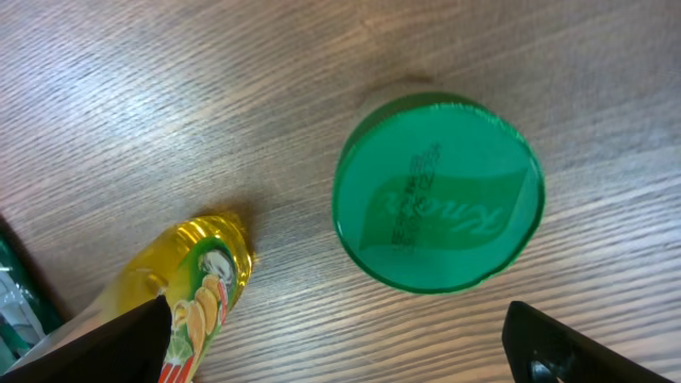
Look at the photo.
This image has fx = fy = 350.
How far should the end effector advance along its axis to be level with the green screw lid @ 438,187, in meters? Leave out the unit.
0.026

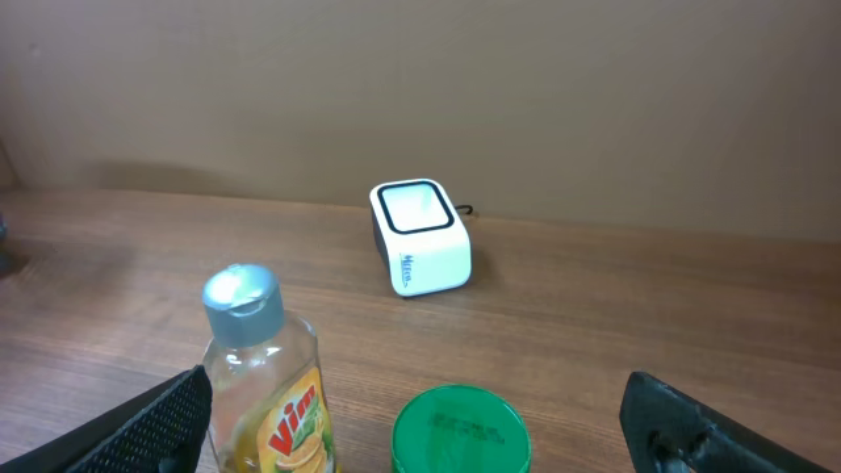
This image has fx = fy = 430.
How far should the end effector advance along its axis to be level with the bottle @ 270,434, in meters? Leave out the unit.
0.065

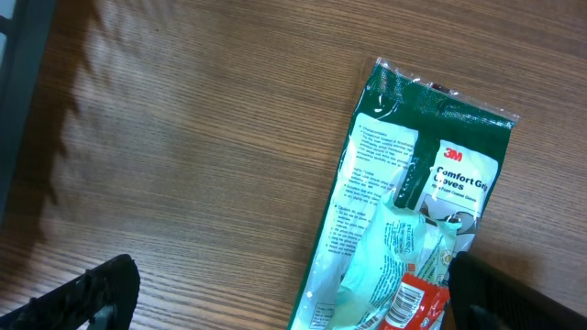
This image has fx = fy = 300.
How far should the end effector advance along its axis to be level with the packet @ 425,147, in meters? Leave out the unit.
0.153

